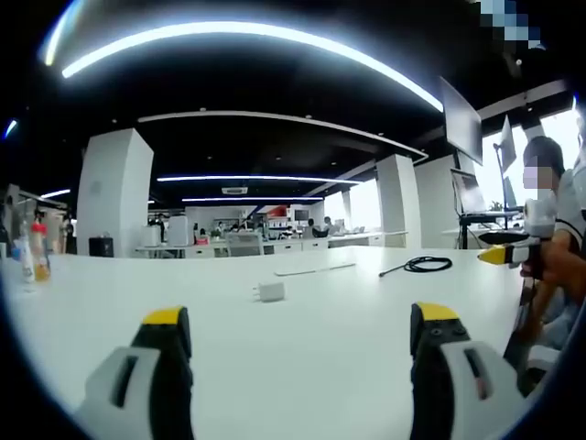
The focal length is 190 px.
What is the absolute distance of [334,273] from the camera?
558mm

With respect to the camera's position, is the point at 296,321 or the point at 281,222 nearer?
the point at 296,321

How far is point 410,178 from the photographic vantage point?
4269 mm

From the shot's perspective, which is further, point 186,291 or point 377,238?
point 377,238

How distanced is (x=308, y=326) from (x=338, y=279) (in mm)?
272

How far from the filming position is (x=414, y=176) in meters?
4.33

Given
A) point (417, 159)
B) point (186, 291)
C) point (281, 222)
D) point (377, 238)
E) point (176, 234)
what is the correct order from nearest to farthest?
point (186, 291), point (176, 234), point (377, 238), point (417, 159), point (281, 222)

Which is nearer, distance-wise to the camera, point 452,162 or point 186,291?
point 186,291

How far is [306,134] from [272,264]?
3255 millimetres

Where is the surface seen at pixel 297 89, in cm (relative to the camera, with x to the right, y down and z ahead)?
(-0.2, -179.5, 224.3)

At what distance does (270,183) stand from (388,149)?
3466mm

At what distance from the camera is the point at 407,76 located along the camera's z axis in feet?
5.24

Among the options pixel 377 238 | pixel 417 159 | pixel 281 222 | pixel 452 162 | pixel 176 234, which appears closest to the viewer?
pixel 176 234

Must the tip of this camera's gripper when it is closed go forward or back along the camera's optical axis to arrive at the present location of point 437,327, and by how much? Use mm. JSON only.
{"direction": "back", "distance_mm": 63}

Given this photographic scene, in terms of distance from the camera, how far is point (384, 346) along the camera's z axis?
164 millimetres

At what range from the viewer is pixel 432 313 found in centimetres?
7.5

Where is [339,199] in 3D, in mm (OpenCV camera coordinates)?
(1375, -644, 6208)

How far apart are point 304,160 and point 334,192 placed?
6.697ft

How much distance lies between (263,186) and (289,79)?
390.4 centimetres

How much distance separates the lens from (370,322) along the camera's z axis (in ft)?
0.75

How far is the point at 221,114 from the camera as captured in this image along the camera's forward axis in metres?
2.30

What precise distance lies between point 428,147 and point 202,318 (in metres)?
5.36

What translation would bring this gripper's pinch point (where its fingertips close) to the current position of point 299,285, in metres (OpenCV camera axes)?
(0.009, 0.114, 0.336)

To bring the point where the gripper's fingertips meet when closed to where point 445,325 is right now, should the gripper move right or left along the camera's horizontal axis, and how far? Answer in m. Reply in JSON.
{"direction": "right", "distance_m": 0.073}

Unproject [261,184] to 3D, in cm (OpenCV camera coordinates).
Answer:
(-107.2, -102.6, 565.3)

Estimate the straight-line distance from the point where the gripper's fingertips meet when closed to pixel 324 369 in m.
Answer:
0.10

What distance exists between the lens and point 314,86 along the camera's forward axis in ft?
7.24
